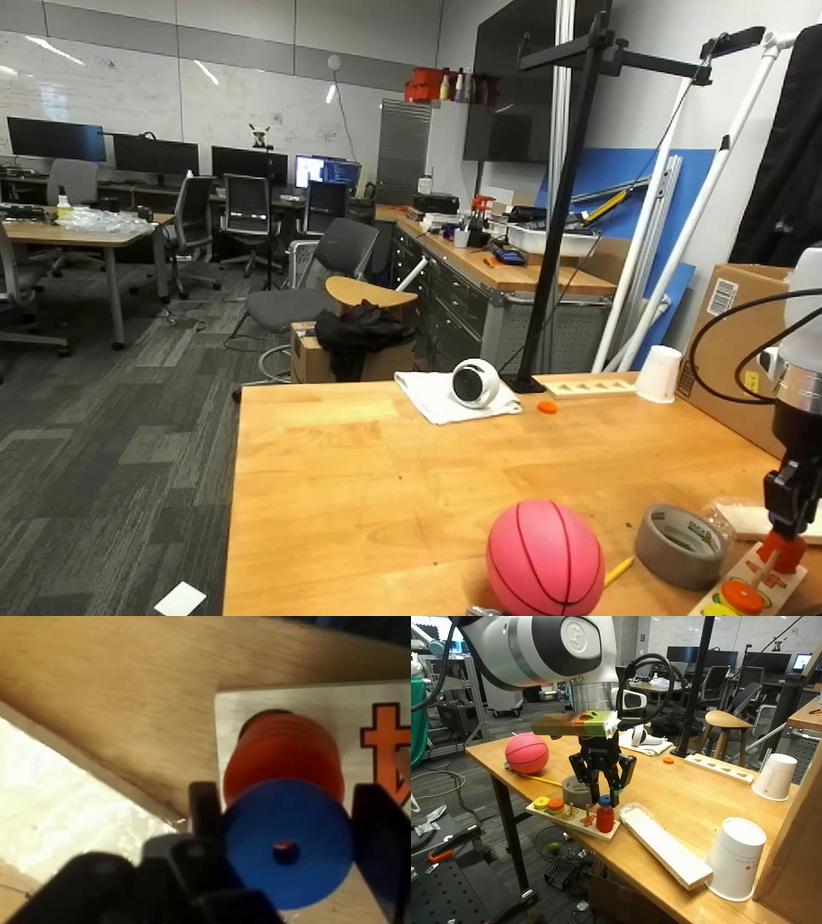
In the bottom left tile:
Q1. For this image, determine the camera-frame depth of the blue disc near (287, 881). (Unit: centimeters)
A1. 16.6 centimeters

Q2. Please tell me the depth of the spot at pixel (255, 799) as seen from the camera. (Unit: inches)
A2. 6.4 inches

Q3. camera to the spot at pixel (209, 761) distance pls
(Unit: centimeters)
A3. 24.2 centimeters

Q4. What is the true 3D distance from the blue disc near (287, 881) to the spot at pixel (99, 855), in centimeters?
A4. 6.4 centimeters

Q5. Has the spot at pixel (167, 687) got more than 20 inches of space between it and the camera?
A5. No

